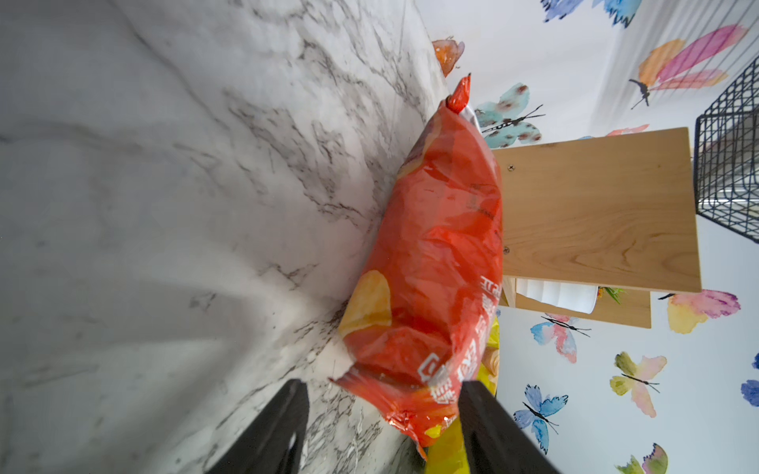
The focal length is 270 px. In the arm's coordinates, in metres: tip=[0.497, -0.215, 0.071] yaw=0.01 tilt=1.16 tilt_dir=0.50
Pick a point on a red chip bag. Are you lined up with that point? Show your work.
Red chip bag: at (420, 311)
Spot straight below the gripper: (383, 392)
Gap right in the picture ≈ 0.017 m
Gap up in the picture ≈ 0.024 m
Picture right, in the arm's axes = (cos(yaw), sin(yaw)) = (cos(0.01), sin(0.01)) = (1.000, 0.010)
Picture up, in the arm's axes = (-sin(yaw), cos(yaw)) = (-0.010, 1.000)
Move = gap right × picture right + gap up × picture up = 0.017 × (1.000, 0.010) + 0.024 × (-0.010, 1.000) = (0.017, 0.024) m
New position = tip + move = (0.497, -0.215) + (0.017, 0.024) = (0.514, -0.191) m
Distance to move = √(0.017² + 0.024²) = 0.029 m
Lined up (within 0.02 m)? 0.029 ≥ 0.02, so no
